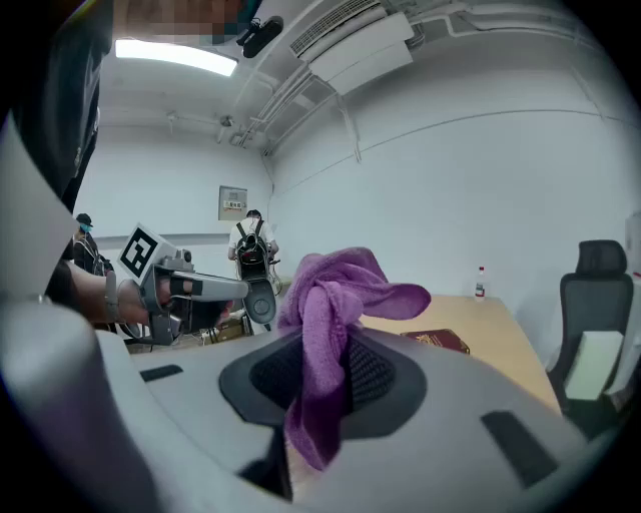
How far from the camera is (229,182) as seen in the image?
228.8 centimetres

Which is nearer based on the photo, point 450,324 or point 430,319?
point 450,324

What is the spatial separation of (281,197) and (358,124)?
5.685 feet

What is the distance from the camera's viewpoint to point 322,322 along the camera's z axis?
0.285ft

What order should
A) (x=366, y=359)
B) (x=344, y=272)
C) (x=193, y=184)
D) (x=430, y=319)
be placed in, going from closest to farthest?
1. (x=366, y=359)
2. (x=344, y=272)
3. (x=430, y=319)
4. (x=193, y=184)

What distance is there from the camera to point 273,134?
2.309 metres

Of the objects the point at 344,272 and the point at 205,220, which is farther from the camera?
the point at 205,220

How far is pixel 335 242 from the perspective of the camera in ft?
5.754

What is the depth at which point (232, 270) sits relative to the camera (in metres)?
2.284

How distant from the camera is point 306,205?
6.919ft

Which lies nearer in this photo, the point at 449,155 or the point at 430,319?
the point at 430,319

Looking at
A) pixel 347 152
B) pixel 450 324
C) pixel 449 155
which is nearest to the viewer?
pixel 450 324

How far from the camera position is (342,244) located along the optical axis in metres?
1.683

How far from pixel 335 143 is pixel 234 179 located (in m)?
1.890

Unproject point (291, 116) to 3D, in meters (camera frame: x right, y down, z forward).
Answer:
(-0.533, -2.215, 1.945)

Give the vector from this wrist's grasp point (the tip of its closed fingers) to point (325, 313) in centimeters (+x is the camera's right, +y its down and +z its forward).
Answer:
(0.7, -1.4, -1.5)

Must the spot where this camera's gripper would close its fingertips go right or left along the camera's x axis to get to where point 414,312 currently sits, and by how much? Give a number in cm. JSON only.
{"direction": "right", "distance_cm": 8.4}

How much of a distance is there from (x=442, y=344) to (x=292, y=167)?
2.765 metres

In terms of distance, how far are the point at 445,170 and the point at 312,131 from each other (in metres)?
1.946

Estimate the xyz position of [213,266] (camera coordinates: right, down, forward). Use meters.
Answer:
(-1.767, 0.226, 2.084)

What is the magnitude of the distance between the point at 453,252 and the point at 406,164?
844 millimetres

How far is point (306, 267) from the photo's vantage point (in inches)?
4.67

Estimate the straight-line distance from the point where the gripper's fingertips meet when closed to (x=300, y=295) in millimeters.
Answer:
24

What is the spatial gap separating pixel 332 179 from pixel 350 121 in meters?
0.769

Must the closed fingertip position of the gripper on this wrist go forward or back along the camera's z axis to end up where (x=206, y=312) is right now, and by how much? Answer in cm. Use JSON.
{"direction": "forward", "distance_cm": 7.2}

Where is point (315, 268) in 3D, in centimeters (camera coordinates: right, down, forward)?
(-0.7, 1.2, 11.5)

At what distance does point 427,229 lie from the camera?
106.5cm
